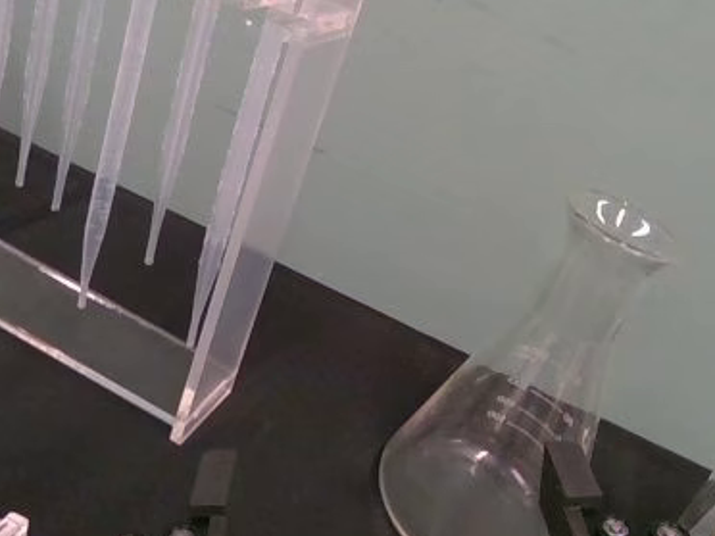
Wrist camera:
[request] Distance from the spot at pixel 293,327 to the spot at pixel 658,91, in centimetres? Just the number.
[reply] 37
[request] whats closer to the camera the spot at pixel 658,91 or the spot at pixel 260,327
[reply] spot at pixel 260,327
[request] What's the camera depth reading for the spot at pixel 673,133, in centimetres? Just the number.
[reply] 60
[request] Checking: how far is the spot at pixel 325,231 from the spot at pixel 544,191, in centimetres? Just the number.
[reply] 21
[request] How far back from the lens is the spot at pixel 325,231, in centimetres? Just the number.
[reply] 74
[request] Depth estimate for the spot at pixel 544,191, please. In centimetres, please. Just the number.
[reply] 66
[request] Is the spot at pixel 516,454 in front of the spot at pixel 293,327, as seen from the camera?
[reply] yes
